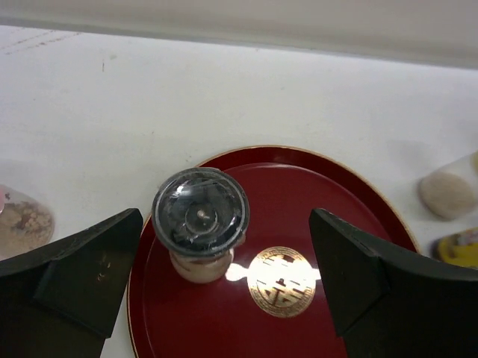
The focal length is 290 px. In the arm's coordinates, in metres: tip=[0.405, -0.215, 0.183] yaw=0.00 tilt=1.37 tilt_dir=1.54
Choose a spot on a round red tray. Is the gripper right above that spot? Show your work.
Round red tray: at (249, 313)
Where the gripper would land: (218, 236)
Gap right in the image: about 0.043 m
Gap up in the image: about -0.036 m
Image right, in the arm's axes = (cos(yaw), sin(yaw)) = (cos(0.00), sin(0.00)) = (1.000, 0.000)
Image up, in the arm's axes = (-sin(yaw), cos(yaw)) = (0.000, 1.000)
Move = gap right * image right + gap up * image up = 0.043 * (1.000, 0.000) + (-0.036) * (0.000, 1.000) = (0.043, -0.036) m
Target = tip + move = (0.405, -0.215) + (0.043, -0.036) = (0.448, -0.251) m
Distance to move = sqrt(0.043^2 + (-0.036)^2) = 0.056 m
Lined up (within 0.02 m)? 0.056 >= 0.02, so no
